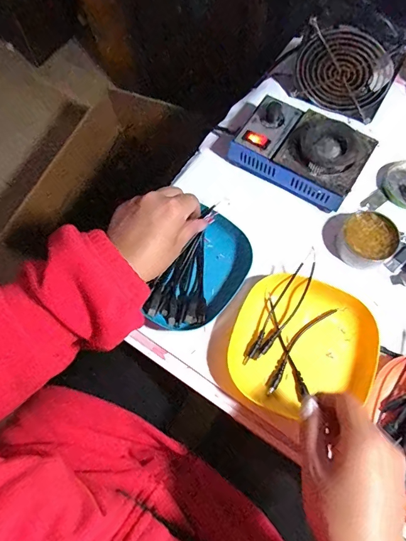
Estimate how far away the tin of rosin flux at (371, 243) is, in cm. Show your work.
Edge pixels: (336, 240), (400, 240)
Actual size ≈ 7.3 cm
Size in the image = 400 - 336 = 64 px
Focal length ≈ 400 px
Distance = focal length * actual size / size in the image = 400 * 7.3 / 64 = 45.6 cm
